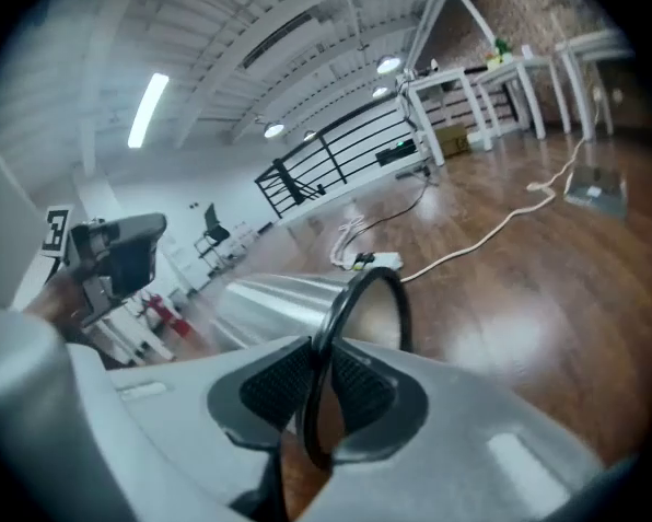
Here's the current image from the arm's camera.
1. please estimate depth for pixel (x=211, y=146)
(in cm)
About 291.8 centimetres.
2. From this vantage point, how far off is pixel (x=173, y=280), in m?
That's 2.053 metres.
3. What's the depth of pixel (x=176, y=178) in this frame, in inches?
Looks like 89.6 inches.
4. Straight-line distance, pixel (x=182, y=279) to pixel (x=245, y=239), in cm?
Somewhere around 151.0 centimetres.
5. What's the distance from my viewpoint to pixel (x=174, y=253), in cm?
Roughly 199.8 centimetres.
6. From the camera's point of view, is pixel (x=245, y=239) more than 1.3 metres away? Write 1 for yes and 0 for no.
1
